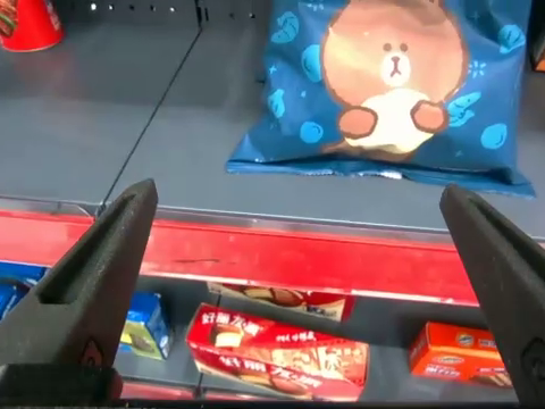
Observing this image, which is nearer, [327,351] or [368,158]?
[368,158]

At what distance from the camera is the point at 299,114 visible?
0.714 feet

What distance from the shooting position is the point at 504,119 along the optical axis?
8.39 inches

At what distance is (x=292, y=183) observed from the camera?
0.812ft

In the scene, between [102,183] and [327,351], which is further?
[327,351]

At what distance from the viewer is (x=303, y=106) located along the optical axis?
8.48 inches

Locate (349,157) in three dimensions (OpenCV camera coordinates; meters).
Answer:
(0.050, -0.030, 0.241)

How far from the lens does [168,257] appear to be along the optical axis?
0.240 meters

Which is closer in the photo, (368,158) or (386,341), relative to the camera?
(368,158)

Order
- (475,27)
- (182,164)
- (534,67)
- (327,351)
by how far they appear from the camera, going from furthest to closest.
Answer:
1. (327,351)
2. (534,67)
3. (182,164)
4. (475,27)

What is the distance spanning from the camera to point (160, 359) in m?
0.559

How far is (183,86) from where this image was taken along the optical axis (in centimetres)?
32.5

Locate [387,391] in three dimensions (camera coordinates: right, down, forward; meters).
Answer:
(0.164, 0.266, 0.525)

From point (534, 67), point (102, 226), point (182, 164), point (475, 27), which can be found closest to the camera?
point (102, 226)

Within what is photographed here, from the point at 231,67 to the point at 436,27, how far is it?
196 millimetres

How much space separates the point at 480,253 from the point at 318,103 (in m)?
0.136

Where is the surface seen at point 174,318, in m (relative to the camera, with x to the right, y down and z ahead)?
(-0.155, 0.181, 0.591)

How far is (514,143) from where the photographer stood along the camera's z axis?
224 mm

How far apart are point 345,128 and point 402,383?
1.510ft

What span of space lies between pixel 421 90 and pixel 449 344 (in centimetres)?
40.0

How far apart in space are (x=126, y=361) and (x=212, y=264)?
0.420 metres

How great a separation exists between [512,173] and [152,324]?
0.427 metres

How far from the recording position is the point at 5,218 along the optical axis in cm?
24.4
